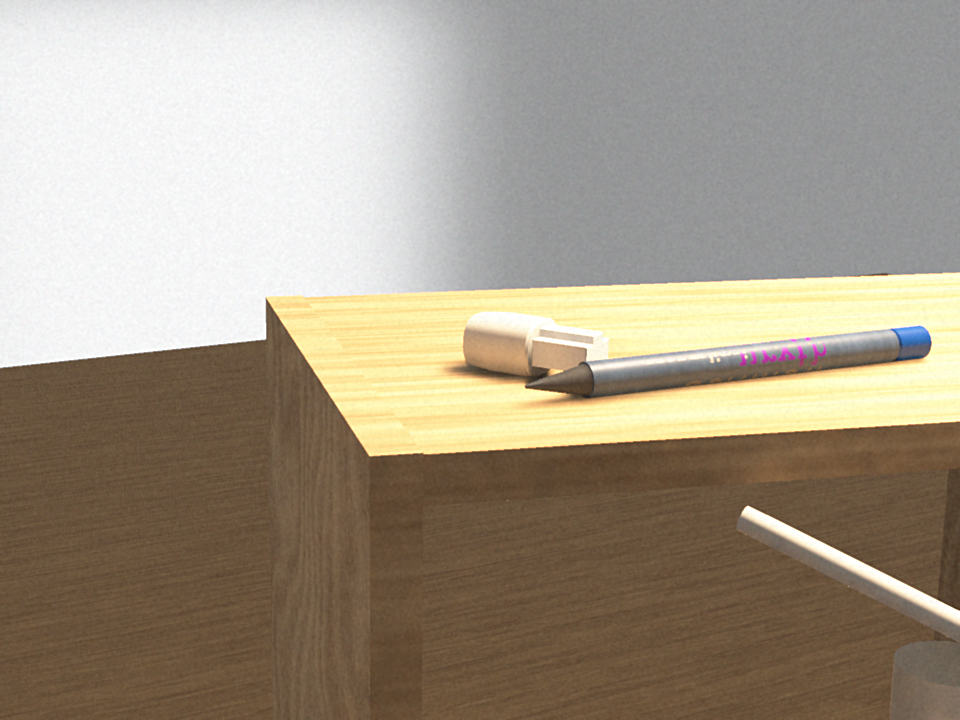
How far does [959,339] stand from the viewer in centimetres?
44.3

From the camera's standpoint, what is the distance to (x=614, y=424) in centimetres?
35.5

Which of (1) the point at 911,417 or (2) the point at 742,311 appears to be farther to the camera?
(2) the point at 742,311

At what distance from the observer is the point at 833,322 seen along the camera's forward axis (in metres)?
0.463

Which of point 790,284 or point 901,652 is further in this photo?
point 790,284

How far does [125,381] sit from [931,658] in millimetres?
4424

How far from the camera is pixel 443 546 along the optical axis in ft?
11.135

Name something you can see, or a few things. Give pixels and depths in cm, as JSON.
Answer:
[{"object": "pen", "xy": [737, 362], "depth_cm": 38.9}]

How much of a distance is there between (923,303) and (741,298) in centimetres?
5.5

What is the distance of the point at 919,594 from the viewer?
0.332 metres

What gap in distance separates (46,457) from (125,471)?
24.1 cm

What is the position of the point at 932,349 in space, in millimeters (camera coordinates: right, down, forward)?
(121, -3, 431)

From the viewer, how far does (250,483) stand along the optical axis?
12.435 feet

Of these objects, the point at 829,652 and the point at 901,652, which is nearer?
the point at 901,652

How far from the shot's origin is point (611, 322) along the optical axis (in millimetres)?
458

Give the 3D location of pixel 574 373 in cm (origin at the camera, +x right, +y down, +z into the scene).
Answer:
(2.2, 0.3, 37.1)

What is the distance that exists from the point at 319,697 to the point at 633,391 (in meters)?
0.116

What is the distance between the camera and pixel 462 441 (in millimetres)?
340
